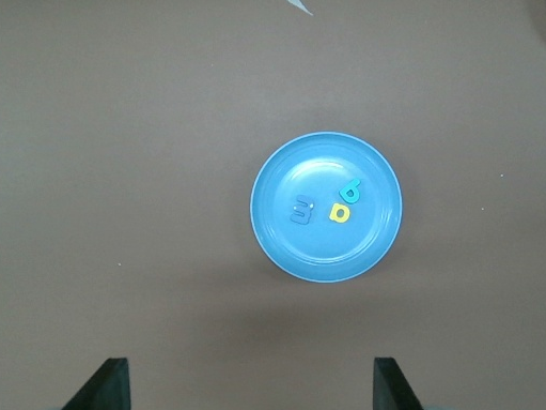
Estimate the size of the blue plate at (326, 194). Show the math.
True size: about 19.6 cm
Edge pixels: (326, 132), (326, 282)
Apparent size = 282 - 132 = 150 px
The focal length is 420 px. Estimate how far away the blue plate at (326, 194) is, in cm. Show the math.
Distance = focal length * true size / apparent size = 420 * 19.6 / 150 = 54.9 cm
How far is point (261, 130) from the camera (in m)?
0.56
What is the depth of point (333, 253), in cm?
56.0
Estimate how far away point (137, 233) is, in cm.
57.5
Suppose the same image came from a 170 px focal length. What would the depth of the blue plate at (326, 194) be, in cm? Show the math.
Distance = focal length * true size / apparent size = 170 * 19.6 / 150 = 22.2 cm
